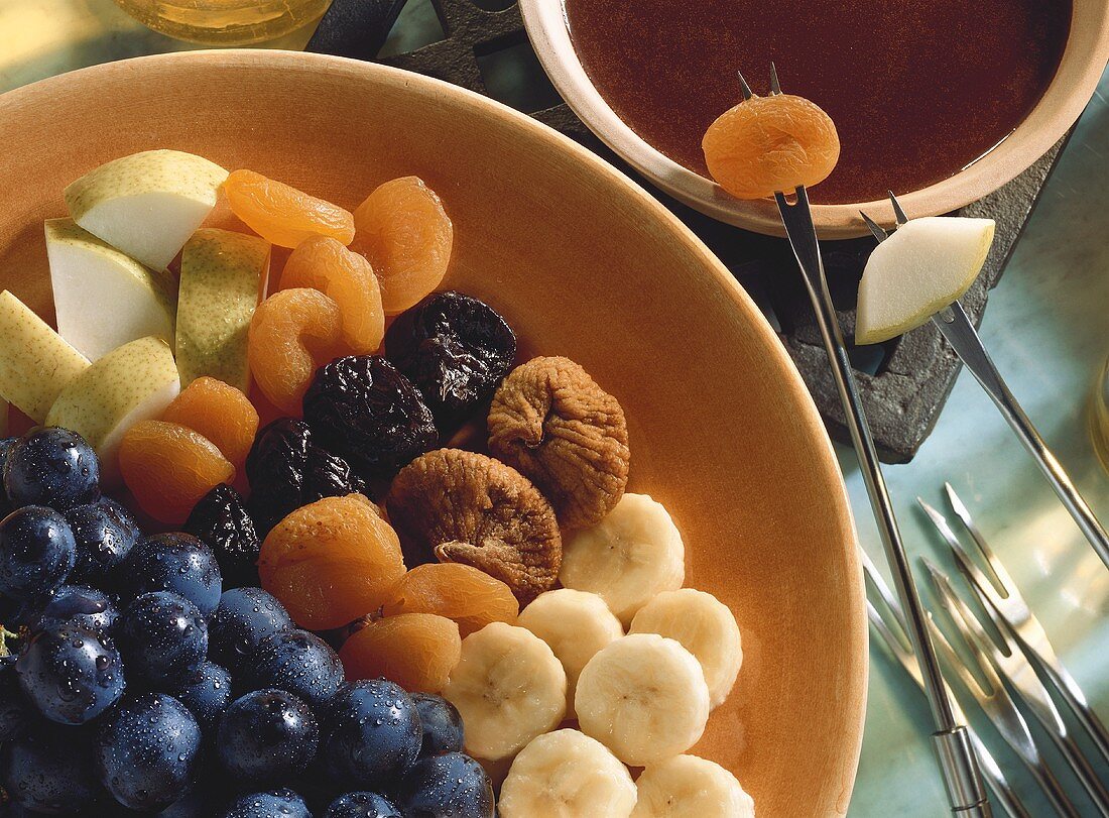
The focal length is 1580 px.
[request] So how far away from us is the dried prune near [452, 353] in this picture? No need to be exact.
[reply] 40cm
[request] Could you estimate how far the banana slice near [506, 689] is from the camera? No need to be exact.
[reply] 37cm
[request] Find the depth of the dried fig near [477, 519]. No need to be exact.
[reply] 38cm
